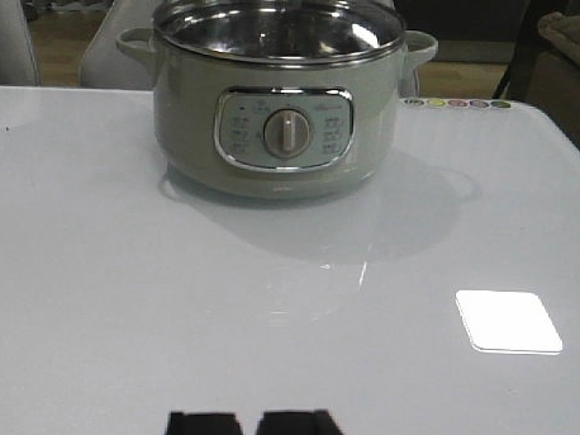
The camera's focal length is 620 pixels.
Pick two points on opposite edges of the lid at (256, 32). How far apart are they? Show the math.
Real size: about 22.5 cm
Opposite edges: (157, 32), (403, 32)
Size in pixels = 403 - 157 = 246 px
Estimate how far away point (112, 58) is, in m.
0.888
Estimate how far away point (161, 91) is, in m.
0.583
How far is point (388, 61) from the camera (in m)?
0.545
